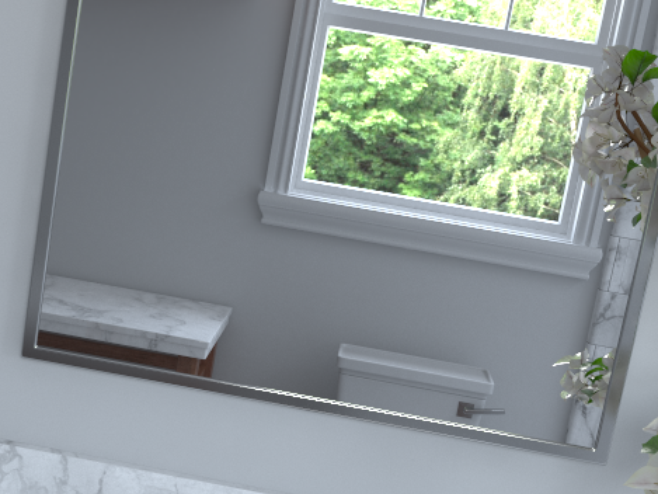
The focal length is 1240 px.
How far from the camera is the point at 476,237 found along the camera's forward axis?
142 centimetres

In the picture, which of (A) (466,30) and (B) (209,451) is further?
(B) (209,451)

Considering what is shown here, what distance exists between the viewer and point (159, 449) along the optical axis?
4.88 feet

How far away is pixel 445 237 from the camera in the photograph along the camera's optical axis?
1418mm

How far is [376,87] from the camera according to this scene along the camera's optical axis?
1400mm

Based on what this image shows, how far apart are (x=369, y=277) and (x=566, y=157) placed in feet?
0.83

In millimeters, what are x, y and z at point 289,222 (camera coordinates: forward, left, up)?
(1422, 45, 28)

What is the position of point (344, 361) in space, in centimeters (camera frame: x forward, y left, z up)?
(144, -2, -13)

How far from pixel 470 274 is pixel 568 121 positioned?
198 millimetres

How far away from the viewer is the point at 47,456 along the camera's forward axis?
1.47 m

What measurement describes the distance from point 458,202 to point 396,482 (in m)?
0.34

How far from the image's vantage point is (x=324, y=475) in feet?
4.87

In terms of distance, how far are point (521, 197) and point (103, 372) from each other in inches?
20.5

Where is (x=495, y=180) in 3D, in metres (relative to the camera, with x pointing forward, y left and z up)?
(1.41, -0.18, 0.07)

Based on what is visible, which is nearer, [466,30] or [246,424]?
[466,30]

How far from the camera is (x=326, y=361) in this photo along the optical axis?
1.44m

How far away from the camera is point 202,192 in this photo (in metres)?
1.42

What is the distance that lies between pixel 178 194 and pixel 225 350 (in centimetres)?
19

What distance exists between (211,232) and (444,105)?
0.30m

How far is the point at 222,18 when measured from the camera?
55.0 inches
